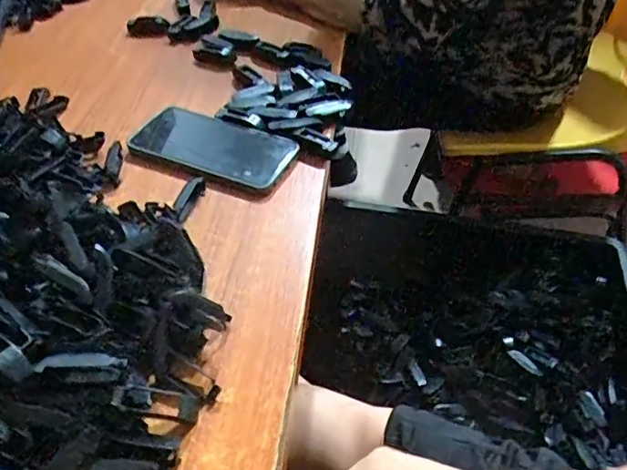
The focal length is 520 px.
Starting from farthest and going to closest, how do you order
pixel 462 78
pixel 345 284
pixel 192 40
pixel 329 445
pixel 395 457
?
pixel 345 284 → pixel 462 78 → pixel 192 40 → pixel 329 445 → pixel 395 457

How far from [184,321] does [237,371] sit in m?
0.051

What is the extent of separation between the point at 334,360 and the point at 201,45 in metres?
0.494

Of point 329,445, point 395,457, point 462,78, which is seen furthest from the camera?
point 462,78

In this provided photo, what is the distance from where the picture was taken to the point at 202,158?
20.46 inches

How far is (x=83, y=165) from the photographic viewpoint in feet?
1.676

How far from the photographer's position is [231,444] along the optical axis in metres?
0.328

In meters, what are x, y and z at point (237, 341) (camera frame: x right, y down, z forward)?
(-0.055, 0.077, 0.380)

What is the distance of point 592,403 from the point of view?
2.313 feet

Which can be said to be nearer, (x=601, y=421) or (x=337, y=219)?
(x=601, y=421)

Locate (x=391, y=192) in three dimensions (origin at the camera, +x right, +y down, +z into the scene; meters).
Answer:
(0.244, -0.133, 1.638)

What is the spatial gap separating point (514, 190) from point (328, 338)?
1.331 ft

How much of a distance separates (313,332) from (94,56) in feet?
1.672

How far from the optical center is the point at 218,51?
649mm

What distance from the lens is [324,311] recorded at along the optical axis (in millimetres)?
867

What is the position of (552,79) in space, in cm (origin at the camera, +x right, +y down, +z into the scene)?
(36.4, -23.6, 79.6)

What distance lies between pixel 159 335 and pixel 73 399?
0.068 metres

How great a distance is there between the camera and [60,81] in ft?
2.103

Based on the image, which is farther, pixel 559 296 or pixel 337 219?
pixel 337 219

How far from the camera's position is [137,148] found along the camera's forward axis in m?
0.529

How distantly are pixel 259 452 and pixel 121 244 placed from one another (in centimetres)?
18.2

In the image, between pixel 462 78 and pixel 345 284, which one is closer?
pixel 462 78

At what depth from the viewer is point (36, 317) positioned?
0.336 meters
